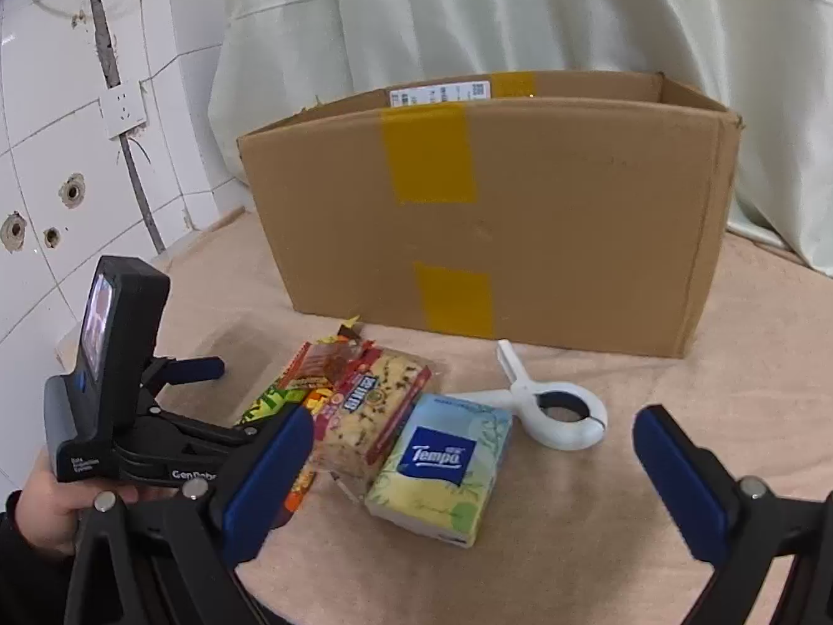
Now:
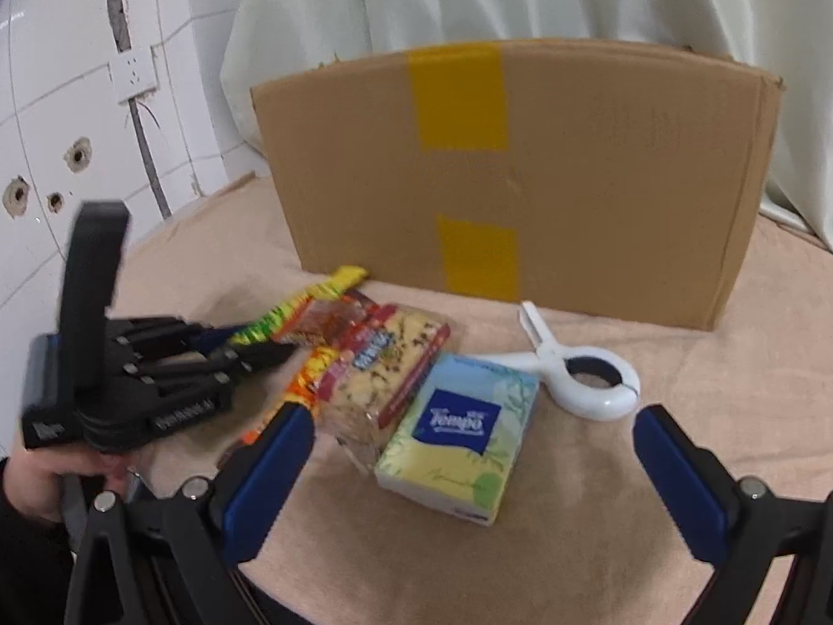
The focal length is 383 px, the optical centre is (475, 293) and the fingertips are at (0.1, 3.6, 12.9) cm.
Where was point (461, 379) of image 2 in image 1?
[440, 417]
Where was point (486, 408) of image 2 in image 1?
[463, 444]
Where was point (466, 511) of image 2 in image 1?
[448, 536]
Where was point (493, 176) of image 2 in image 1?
[464, 225]
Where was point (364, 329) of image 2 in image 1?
[353, 372]
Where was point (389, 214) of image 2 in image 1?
[371, 261]
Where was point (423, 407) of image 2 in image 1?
[407, 444]
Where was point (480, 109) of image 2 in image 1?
[449, 163]
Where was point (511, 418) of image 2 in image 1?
[486, 453]
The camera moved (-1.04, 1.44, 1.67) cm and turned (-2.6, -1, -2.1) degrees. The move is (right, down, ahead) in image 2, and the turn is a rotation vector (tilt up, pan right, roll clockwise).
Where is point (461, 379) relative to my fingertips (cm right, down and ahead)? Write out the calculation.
Same point in image 1: (440, 417)
Lens distortion: too large to triangulate
Depth ~ 17.3 cm
Right of the camera = (x - centre x) * depth / focal length = (461 - 475) * 17.3 / 383 = -0.6 cm
Down from the camera = (y - centre y) * depth / focal length = (379 - 293) * 17.3 / 383 = 3.9 cm
Offset = (right, down, depth) - fingertips = (-0.6, 3.9, 17.3) - (0.1, 3.6, 12.9) = (-0.7, 0.3, 4.4) cm
Between the fingers? no
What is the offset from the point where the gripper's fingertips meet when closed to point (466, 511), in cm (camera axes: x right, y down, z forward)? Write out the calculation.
Same point in image 1: (448, 536)
Lens distortion: too large to triangulate
Depth ~ 13.2 cm
Right of the camera ~ -0.3 cm
Down from the camera ~ 8.5 cm
Offset = (right, down, depth) - fingertips = (-0.3, 8.5, 13.2) - (0.1, 3.6, 12.9) = (-0.4, 4.9, 0.3) cm
Between the fingers? no
